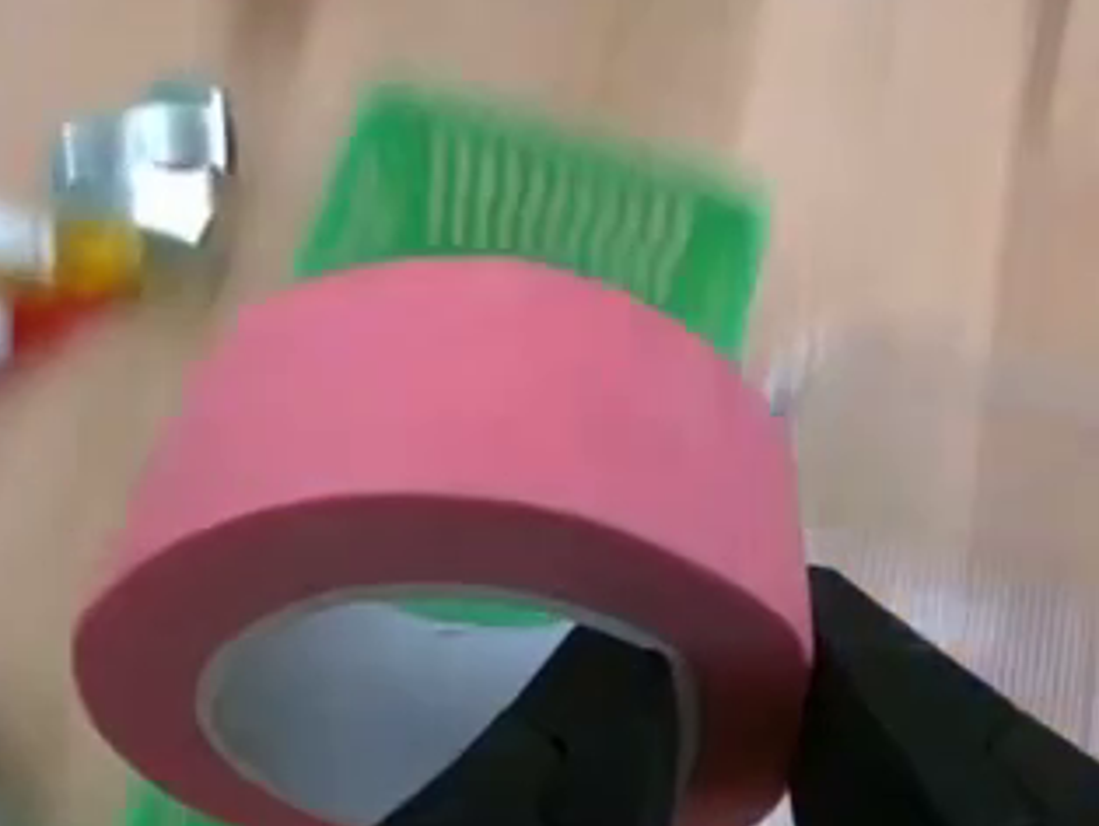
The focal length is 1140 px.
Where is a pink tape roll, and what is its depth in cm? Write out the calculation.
Location: (463, 432)
Edges: (119, 545), (801, 558)
Apparent size = √((801 - 119)² + (558 - 545)²) = 682 px
Real size ≈ 5.6 cm
Depth = focal length · real size / apparent size = 1140 · 5.6 / 682 = 9.4 cm
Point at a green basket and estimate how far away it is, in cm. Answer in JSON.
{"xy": [463, 180], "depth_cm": 31.9}
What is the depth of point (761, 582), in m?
0.088
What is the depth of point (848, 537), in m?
0.341
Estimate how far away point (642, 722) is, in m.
0.073
